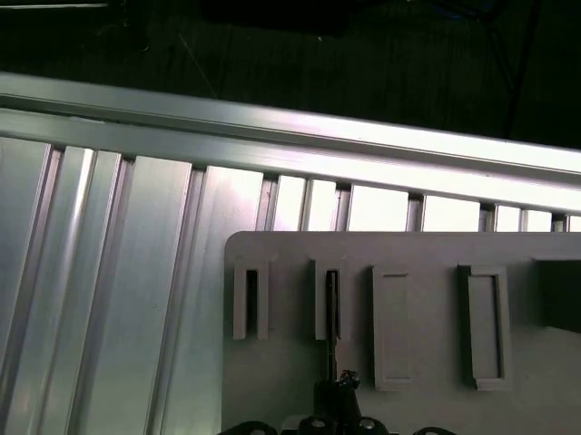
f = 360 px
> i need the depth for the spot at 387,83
~106.7 cm
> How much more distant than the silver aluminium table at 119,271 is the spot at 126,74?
~89.0 cm
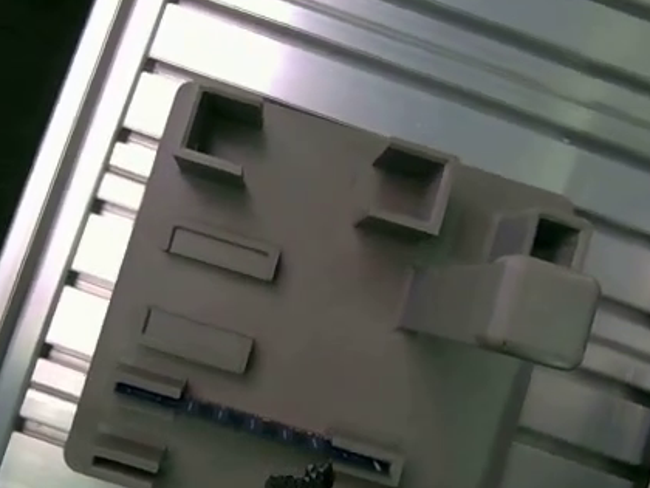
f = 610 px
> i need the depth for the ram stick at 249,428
~28.7 cm
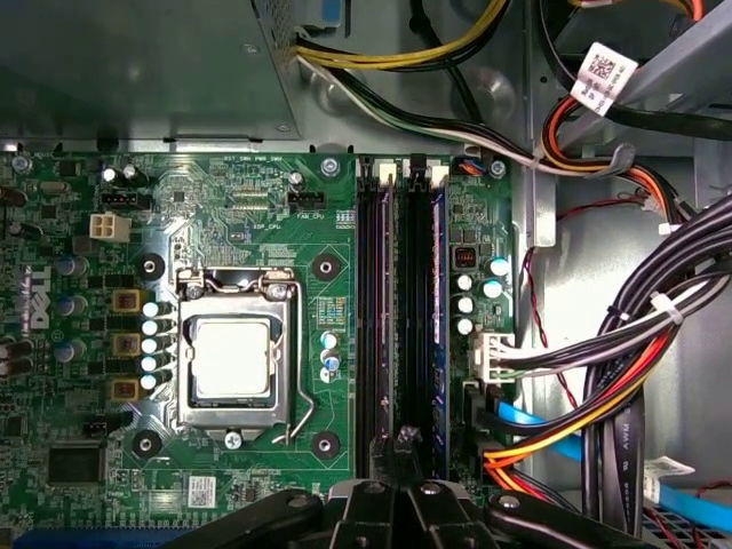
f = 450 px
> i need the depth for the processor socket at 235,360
~18.7 cm
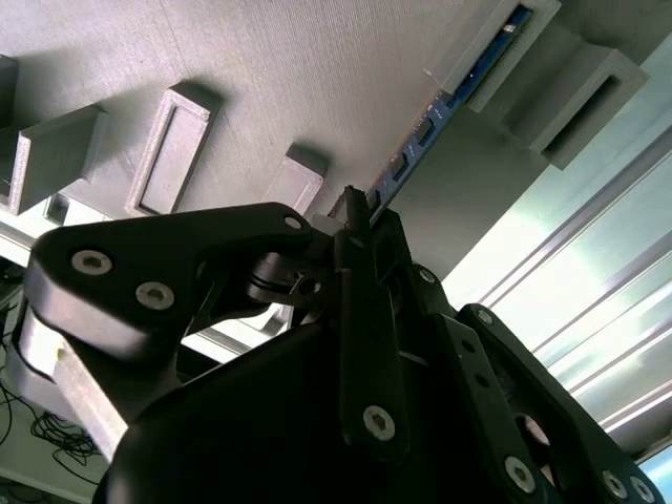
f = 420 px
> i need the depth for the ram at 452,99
~13.2 cm
